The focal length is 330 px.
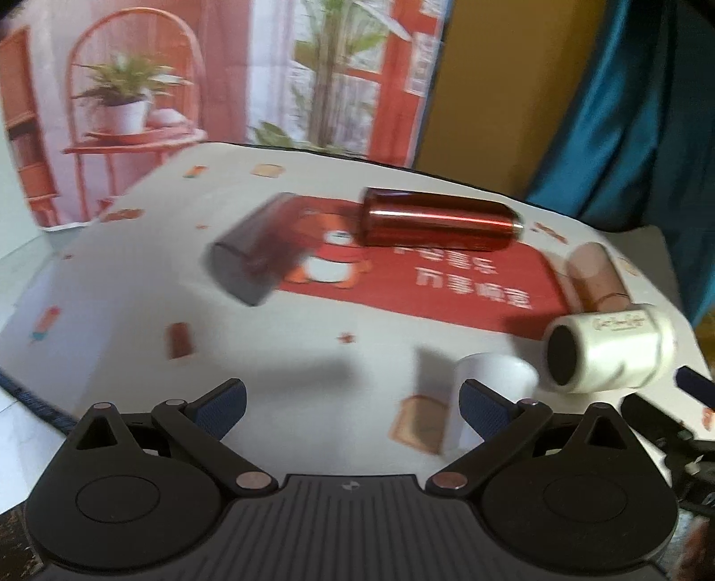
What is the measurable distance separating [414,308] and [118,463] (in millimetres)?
285

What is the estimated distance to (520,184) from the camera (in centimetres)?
56.7

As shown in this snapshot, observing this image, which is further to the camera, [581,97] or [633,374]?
[581,97]

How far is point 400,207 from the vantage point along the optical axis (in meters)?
0.34

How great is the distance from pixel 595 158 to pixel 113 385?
72.8 cm

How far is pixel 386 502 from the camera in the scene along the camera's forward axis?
0.05 meters

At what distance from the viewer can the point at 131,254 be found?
311mm

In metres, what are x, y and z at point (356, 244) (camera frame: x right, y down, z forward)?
(0.005, -0.065, 0.369)

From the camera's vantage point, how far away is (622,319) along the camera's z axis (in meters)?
0.23

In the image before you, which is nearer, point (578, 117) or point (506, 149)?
point (578, 117)

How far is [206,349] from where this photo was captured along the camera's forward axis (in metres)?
0.25

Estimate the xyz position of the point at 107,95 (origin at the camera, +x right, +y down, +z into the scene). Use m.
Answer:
(-0.600, -0.508, 0.531)

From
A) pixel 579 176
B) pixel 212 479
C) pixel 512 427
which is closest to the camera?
pixel 212 479

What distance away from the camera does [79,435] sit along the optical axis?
64 mm

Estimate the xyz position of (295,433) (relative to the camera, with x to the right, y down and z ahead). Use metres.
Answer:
(-0.039, 0.091, 0.218)

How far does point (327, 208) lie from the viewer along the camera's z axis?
1.357ft

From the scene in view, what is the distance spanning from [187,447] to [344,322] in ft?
0.74

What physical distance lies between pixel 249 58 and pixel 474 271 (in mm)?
628

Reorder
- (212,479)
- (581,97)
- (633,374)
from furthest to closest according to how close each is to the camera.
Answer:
(581,97), (633,374), (212,479)

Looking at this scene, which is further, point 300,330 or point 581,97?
point 581,97

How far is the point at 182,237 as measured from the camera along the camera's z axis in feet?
1.12

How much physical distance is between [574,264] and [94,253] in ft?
1.94

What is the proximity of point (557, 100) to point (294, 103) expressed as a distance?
1.765 ft
